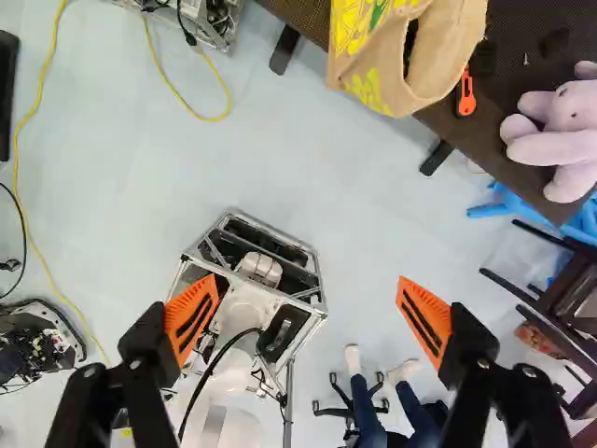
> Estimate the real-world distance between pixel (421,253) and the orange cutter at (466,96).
41.3 in
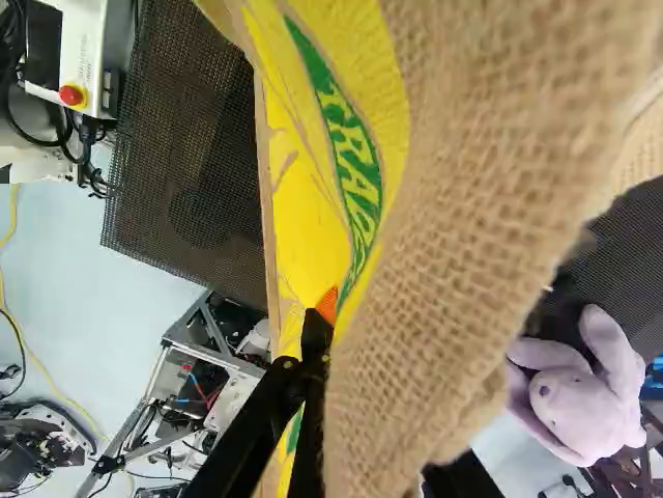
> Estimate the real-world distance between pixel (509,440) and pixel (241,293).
88.3 in
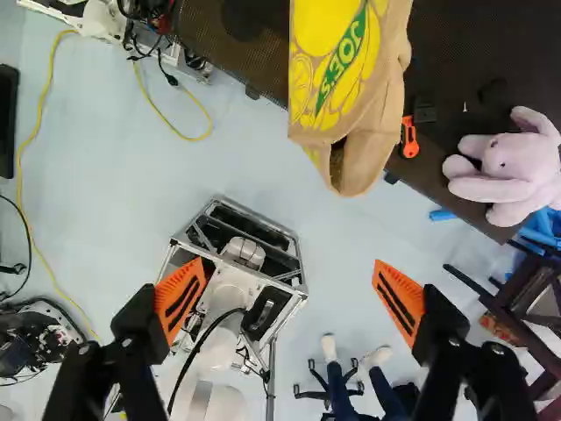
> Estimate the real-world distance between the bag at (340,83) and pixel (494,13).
18.5 in
